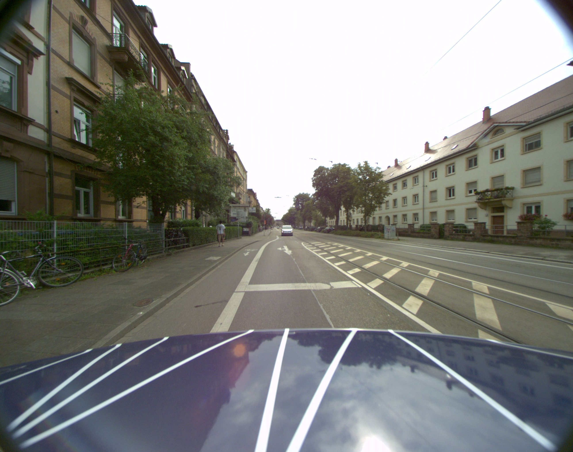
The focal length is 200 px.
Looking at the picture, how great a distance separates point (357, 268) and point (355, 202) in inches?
1037

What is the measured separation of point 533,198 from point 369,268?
21.1m

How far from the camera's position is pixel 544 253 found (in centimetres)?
1107

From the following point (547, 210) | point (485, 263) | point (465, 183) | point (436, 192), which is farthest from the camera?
point (436, 192)

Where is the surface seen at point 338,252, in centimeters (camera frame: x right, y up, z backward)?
(313, -150, -1239)

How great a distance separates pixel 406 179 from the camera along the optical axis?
3426 cm

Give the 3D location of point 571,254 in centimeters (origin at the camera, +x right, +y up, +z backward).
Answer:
(1493, -138, -1057)

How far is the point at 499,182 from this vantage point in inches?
800

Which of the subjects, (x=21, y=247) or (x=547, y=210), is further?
(x=547, y=210)

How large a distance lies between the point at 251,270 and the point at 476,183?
91.4 ft

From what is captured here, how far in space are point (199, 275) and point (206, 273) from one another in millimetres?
291

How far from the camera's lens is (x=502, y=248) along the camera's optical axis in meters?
13.4

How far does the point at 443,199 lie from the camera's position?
2675 centimetres

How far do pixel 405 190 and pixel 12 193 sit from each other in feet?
135

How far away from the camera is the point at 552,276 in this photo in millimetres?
6532

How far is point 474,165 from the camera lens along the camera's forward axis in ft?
74.9

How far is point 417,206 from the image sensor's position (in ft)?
104

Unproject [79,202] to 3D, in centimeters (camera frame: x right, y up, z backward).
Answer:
(-1219, 150, -1178)

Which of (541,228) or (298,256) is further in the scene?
(541,228)

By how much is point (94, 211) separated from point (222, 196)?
676 centimetres

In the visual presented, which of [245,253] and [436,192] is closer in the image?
[245,253]

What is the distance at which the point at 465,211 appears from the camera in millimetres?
23720

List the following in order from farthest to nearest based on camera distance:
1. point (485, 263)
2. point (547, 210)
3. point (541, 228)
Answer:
point (547, 210) → point (541, 228) → point (485, 263)
